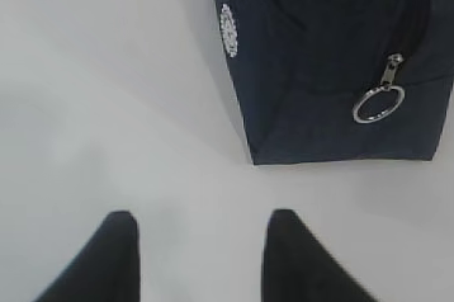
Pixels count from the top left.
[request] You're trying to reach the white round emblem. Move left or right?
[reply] Right
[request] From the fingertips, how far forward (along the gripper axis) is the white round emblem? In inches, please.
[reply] 11.7 inches
